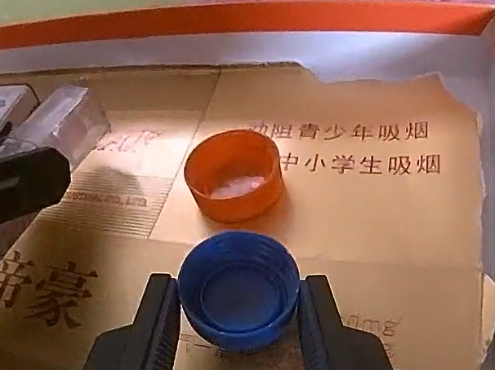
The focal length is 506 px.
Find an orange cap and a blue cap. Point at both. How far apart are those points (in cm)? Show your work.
Orange cap: at (234, 184), depth ≈ 16.6 cm
Blue cap: at (240, 294), depth ≈ 12.8 cm
Offset in the image plane ≈ 2.7 cm
Depth offset = 16.6 − 12.8 = 3.8 cm
Straight-line distance = √(offset in the image plane² + depth offset²) = √(2.7² + 3.8²) = 4.7 cm
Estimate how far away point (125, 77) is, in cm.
22.2
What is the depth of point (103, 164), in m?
0.190
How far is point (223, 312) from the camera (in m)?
0.125
